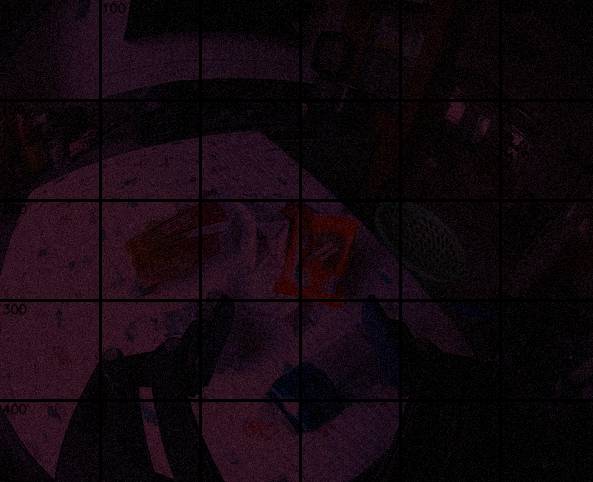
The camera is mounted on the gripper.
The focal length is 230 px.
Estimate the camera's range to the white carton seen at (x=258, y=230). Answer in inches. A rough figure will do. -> 10 inches
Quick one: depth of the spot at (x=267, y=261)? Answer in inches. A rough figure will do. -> 11 inches
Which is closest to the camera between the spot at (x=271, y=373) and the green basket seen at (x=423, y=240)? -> The spot at (x=271, y=373)
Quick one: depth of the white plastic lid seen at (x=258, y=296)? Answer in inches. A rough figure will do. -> 11 inches
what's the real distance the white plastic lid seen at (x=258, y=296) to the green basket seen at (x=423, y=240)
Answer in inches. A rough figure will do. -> 21 inches
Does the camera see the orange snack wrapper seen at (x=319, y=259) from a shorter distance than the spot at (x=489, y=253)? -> Yes
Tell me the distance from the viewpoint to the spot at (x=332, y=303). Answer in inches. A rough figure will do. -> 11 inches
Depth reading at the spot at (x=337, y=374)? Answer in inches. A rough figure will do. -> 7 inches
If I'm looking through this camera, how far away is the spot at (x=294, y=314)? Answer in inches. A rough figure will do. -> 11 inches
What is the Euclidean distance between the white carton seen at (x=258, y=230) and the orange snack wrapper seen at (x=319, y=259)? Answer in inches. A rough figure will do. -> 3 inches
